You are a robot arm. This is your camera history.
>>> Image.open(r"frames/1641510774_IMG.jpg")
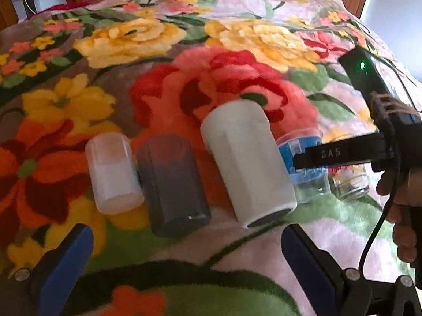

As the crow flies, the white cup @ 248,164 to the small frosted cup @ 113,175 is 12.5 cm.
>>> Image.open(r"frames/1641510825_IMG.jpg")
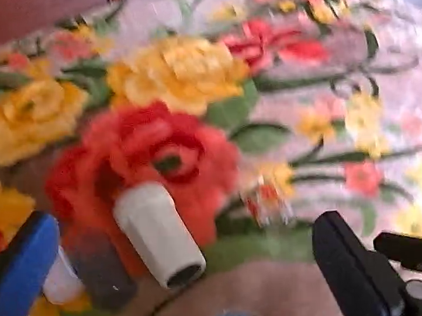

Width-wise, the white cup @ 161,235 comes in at 7.1 cm.
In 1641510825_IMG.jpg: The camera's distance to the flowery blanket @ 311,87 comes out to 81.6 cm.
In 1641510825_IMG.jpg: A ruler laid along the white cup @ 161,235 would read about 14.8 cm.
